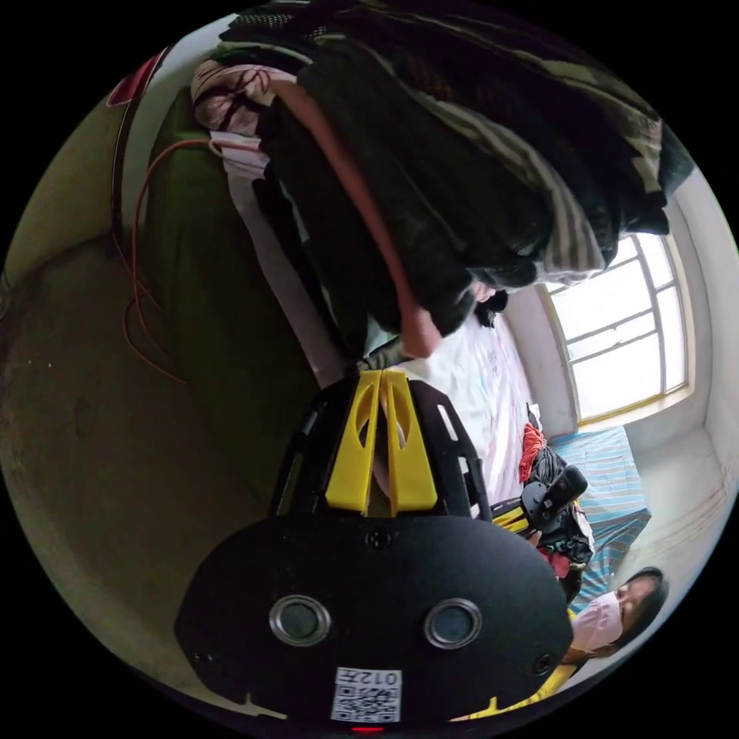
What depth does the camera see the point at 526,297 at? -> From the look of it, the point at 526,297 is 211.4 centimeters from the camera.
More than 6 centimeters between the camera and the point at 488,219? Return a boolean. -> true
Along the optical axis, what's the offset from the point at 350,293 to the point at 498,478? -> From the viewpoint, the point at 498,478 is farther than the point at 350,293 by approximately 54.4 centimeters.
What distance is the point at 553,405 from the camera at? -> The camera sees the point at 553,405 at a depth of 223.7 centimeters.
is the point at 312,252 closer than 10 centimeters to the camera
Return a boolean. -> false
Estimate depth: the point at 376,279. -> The camera sees the point at 376,279 at a depth of 19.9 centimeters.
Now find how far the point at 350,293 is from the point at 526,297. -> The 3D distance between the point at 526,297 and the point at 350,293 comes to 278.1 centimeters.
